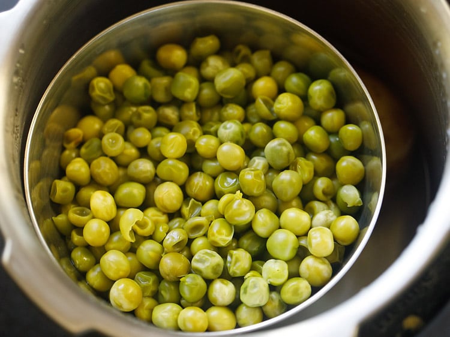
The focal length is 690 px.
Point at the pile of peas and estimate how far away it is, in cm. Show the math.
Location: (208, 186)
Edges: (52, 198), (364, 171)
Span in the image = sqrt((364 - 52)^2 + (198 - 171)^2) = 313 px
Physical span ≈ 9.7 cm
Depth = focal length * physical span / span in the image = 690 * 9.7 / 313 = 21.4 cm
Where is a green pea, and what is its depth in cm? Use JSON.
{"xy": [125, 295], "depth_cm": 19.4}
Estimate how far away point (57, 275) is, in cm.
16.9
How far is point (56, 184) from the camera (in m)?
0.21
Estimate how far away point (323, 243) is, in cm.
19.8
